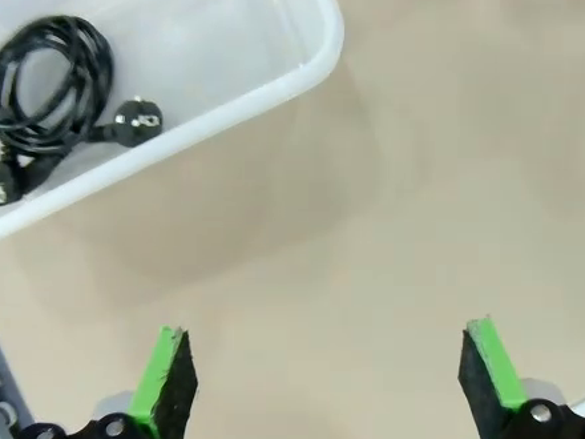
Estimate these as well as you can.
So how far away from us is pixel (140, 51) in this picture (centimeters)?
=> About 38.4cm
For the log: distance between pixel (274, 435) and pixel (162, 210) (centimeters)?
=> About 22.1cm
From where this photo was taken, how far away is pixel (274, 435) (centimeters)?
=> About 40.4cm
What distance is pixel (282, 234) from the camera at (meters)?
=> About 0.395m
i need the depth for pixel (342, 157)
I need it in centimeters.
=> About 38.9cm
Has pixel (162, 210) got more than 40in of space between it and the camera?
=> No
